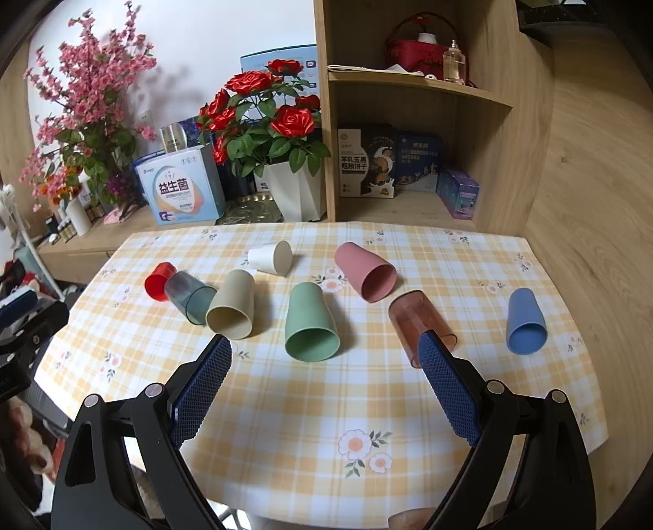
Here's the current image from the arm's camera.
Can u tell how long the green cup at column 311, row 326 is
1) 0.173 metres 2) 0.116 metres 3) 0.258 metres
2)
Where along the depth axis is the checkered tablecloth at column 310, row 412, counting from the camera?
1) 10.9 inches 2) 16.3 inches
1)
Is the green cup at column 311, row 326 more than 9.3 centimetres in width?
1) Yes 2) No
2)
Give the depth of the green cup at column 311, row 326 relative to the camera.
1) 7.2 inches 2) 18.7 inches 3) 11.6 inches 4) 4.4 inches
3)
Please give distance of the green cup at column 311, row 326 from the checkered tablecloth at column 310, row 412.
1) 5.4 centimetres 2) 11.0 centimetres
2)
